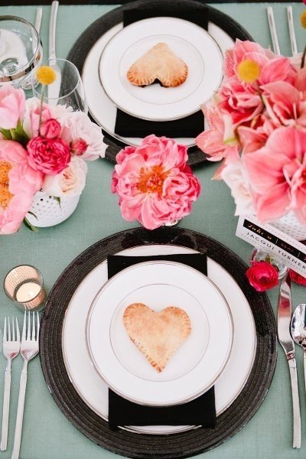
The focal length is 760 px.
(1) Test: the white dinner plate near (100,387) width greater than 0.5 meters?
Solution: Nope
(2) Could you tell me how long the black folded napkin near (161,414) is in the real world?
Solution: 0.225 meters
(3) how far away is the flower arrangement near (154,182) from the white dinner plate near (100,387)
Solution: 0.291 meters
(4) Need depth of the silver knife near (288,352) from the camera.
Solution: 1.060 meters
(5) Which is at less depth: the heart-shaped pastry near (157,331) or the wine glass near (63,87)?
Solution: The heart-shaped pastry
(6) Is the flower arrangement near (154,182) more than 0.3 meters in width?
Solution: Nope
